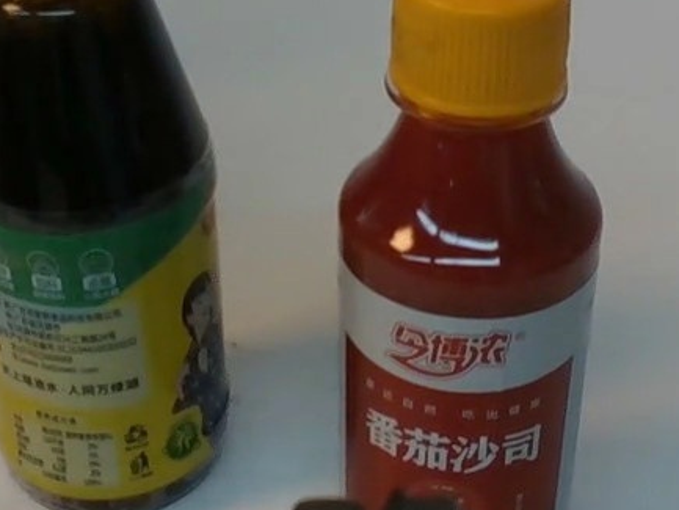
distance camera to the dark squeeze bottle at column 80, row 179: 27.9 centimeters
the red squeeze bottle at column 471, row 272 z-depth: 25.1 centimeters
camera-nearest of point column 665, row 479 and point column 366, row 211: point column 366, row 211
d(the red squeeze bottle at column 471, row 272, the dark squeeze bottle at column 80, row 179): 8.1 centimeters
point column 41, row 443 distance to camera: 32.5 centimeters
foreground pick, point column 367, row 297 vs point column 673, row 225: point column 367, row 297
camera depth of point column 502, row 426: 27.5 centimeters
